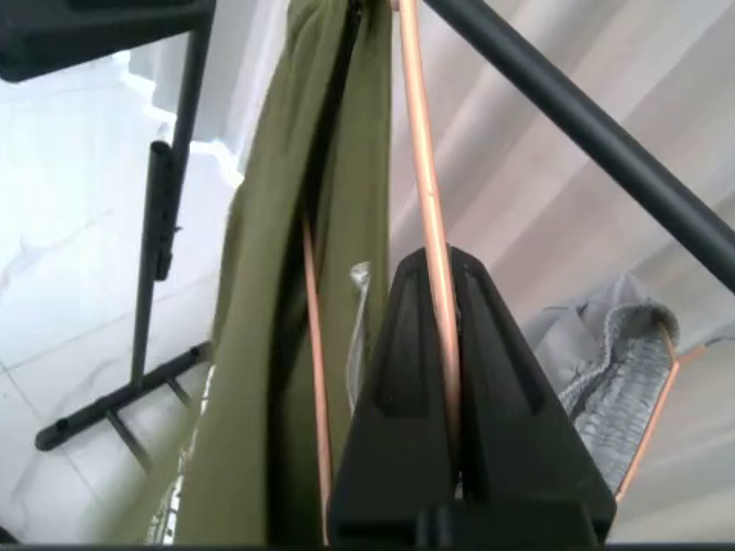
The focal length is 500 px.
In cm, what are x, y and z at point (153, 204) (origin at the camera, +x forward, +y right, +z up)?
(69.6, -29.1, 9.8)

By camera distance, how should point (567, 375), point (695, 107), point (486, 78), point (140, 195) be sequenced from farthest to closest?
point (140, 195)
point (486, 78)
point (695, 107)
point (567, 375)

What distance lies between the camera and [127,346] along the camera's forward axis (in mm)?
1232

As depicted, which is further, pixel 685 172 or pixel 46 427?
pixel 46 427

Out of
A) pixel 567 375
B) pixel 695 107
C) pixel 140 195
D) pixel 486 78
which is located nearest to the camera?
pixel 567 375

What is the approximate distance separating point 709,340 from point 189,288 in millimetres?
1230

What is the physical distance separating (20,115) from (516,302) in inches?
59.62

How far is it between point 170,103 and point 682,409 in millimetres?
1716

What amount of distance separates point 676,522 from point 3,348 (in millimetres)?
1623

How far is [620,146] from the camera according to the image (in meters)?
0.280

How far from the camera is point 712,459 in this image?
3.374 feet

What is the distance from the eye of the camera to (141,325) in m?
0.953

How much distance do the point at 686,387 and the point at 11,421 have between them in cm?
139.4

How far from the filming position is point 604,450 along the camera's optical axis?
13.84 inches

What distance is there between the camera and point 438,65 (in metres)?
1.036

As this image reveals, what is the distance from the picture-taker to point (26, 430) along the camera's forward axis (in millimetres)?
1054

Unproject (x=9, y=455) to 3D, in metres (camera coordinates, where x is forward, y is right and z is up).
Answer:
(1.020, -0.711, -0.359)

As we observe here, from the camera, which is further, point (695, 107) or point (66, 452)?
point (66, 452)

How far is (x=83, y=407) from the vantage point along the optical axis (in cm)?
111.5

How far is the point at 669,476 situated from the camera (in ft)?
3.661

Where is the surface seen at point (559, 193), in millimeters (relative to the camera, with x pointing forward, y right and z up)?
(978, 391, 166)

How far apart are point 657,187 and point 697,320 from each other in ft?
2.516

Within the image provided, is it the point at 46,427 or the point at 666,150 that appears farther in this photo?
the point at 46,427
